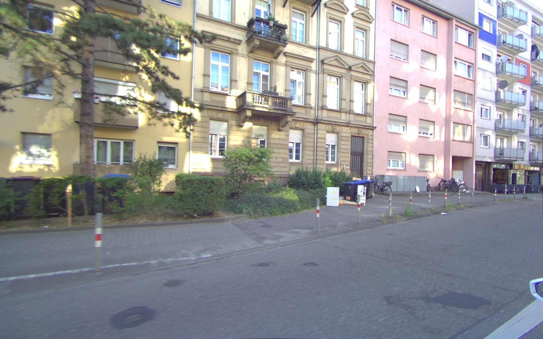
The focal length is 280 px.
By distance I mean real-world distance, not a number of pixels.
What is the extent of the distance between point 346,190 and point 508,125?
25.8 m

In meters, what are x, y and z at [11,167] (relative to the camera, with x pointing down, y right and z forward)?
(-0.17, -11.07, 11.75)

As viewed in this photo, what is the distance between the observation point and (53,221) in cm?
696

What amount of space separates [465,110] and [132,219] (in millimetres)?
30069

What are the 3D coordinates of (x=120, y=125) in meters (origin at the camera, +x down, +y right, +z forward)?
(-2.15, -7.38, 13.37)

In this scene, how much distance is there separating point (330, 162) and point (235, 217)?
12.0m

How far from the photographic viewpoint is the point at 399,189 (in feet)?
70.5

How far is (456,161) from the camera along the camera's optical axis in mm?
28129

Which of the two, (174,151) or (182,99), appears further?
(174,151)

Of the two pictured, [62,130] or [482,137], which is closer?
[62,130]

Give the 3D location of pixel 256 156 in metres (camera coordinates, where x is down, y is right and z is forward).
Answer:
(-0.59, -0.70, 11.15)

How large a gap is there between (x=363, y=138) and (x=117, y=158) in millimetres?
16261

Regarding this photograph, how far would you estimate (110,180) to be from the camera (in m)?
7.19

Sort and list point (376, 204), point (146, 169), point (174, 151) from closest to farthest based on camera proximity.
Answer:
point (146, 169), point (376, 204), point (174, 151)

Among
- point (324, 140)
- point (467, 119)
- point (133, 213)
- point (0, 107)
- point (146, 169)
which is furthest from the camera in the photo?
point (467, 119)

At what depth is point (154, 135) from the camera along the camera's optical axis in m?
14.3

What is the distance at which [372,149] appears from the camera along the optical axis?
21.5 m

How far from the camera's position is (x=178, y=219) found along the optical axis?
26.3ft

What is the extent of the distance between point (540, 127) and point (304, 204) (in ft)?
120

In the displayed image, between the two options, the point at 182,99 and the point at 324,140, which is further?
the point at 324,140

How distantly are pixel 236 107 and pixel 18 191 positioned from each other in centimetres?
1068

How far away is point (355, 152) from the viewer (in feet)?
68.3

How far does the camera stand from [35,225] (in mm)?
6655
